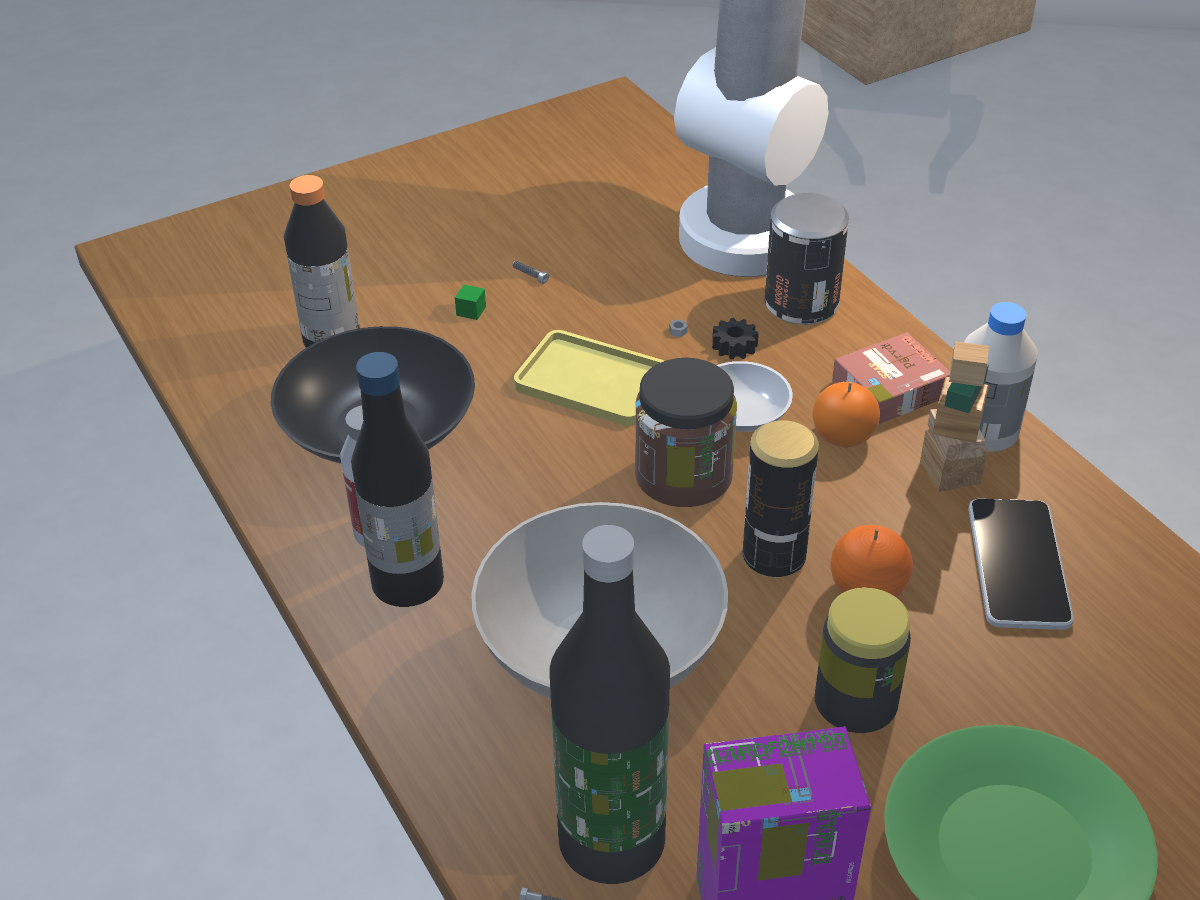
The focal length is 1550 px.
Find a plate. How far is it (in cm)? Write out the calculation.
Location: (1016, 821)
Opposite edges: (884, 812), (1144, 812)
Size in pixels = 1144 - 884 = 260 px
Actual size ≈ 18.2 cm
Depth = focal length × actual size / size in pixels = 1550 × 18.2 / 260 = 108.5 cm
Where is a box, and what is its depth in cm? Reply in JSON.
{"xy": [894, 374], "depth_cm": 142.6}
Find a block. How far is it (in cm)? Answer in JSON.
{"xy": [958, 419], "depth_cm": 130.1}
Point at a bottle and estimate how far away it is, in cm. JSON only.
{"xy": [1005, 373], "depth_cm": 132.8}
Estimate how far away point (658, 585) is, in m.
1.251
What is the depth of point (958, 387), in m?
1.282
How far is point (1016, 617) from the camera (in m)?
1.236
